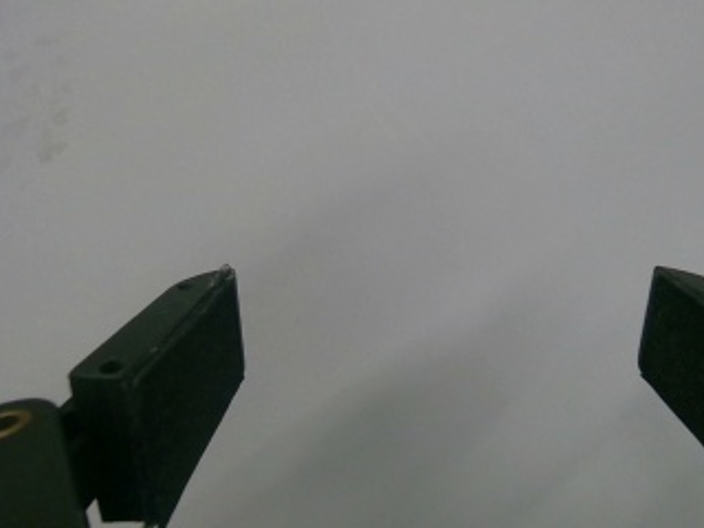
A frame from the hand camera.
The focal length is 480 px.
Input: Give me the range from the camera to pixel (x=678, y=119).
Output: It's about 6.8 inches away.
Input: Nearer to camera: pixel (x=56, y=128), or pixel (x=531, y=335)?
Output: pixel (x=531, y=335)
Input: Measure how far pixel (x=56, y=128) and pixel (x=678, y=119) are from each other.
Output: About 10.5 inches.
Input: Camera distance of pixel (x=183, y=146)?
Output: 8.2 inches from the camera.
